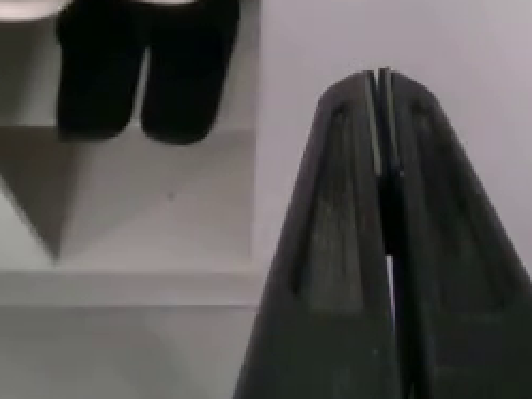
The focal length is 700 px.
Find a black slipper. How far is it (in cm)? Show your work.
Position in the image: (191, 30)
Edge pixels: (150, 60), (227, 64)
Size in pixels = √((227 − 150)² + (64 − 60)²) = 77 px
Actual size ≈ 8.5 cm
Distance from the camera = focal length × actual size / size in pixels = 700 × 8.5 / 77 = 77.3 cm
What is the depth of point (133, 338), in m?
1.073
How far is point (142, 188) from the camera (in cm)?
103.7
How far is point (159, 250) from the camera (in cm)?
100.3
